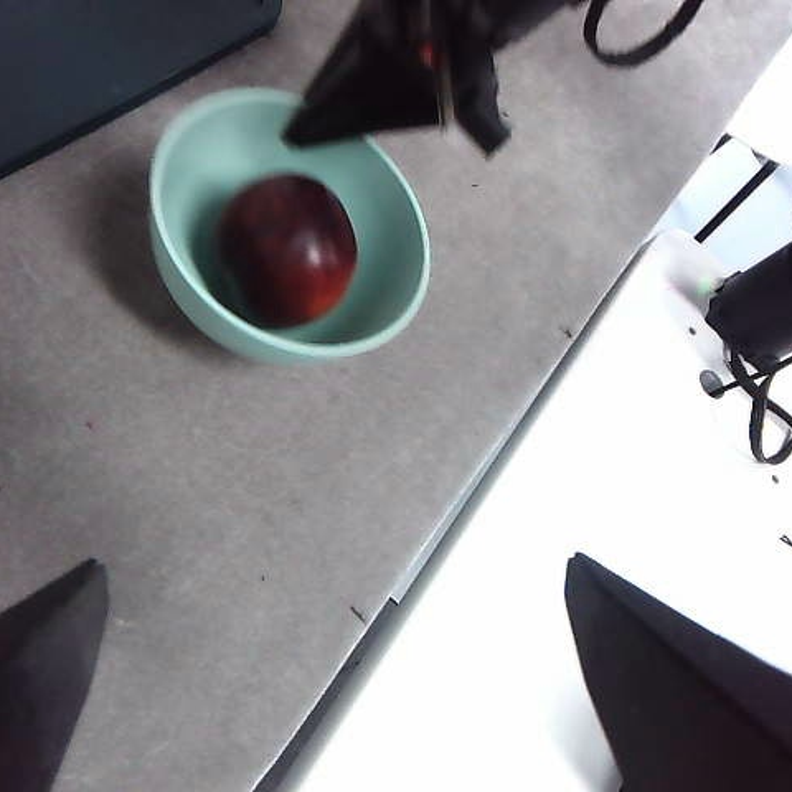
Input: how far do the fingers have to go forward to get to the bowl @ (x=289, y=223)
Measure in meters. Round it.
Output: The bowl @ (x=289, y=223) is 0.22 m ahead.
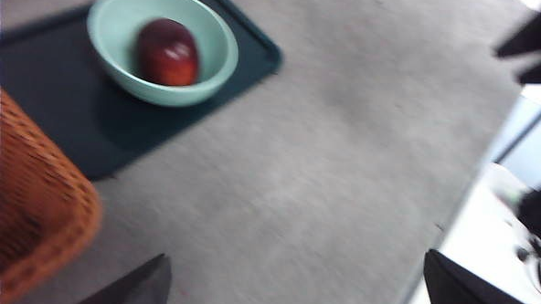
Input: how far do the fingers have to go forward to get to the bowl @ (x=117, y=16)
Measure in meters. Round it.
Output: The bowl @ (x=117, y=16) is 0.29 m ahead.
